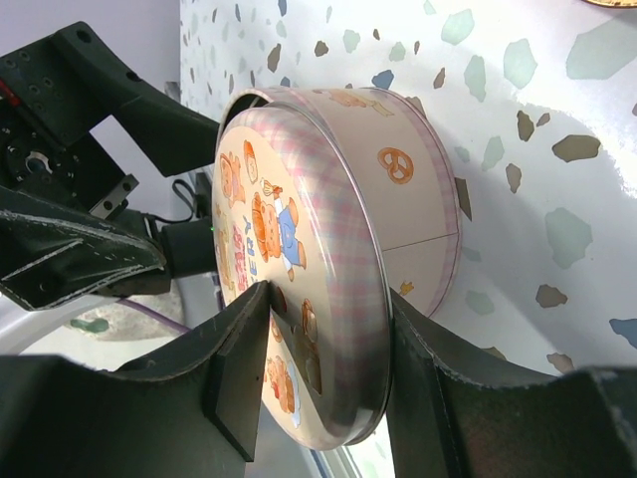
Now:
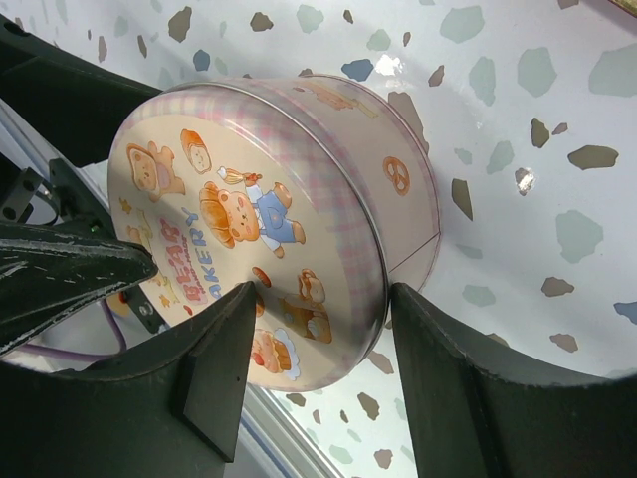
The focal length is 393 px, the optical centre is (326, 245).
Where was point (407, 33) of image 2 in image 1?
[417, 42]
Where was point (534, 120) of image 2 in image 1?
[520, 113]
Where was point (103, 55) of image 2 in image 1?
[231, 89]
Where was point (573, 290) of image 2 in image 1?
[567, 301]
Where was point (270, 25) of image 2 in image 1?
[326, 50]
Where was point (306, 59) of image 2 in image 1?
[349, 76]
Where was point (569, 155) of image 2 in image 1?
[554, 147]
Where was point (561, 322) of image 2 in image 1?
[557, 339]
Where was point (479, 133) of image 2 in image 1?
[474, 131]
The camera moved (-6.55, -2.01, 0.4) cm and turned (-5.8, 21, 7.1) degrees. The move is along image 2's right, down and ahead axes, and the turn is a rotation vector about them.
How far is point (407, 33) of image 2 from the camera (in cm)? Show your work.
Match in image 1: (417, 42)
Lens distortion: small
With the camera's turn undone = (417, 42) rotated by (5.8, -21, -7.1) degrees = (242, -12)
Shift in x = 242 - 407 = -165 px
Pixels from centre = 242 - 326 = -84 px
Depth = (focal length · move right - pixels from centre · move ahead) / shift = (393 · (-6.55) - (-84) · 0.4) / (-165) = (-2574.15 - (-33.6)) / (-165) = -2540.55 / (-165) = 15.4 cm
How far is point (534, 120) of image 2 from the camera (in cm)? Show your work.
Match in image 1: (520, 113)
Lens distortion: small
With the camera's turn undone = (520, 113) rotated by (5.8, -21, -7.1) degrees = (348, 69)
Shift in x = 348 - 534 = -186 px
Pixels from centre = 348 - 326 = 22 px
Depth = (focal length · move right - pixels from centre · move ahead) / shift = (393 · (-6.55) - 22 · 0.4) / (-186) = (-2574.15 - 8.8) / (-186) = -2582.95 / (-186) = 13.9 cm
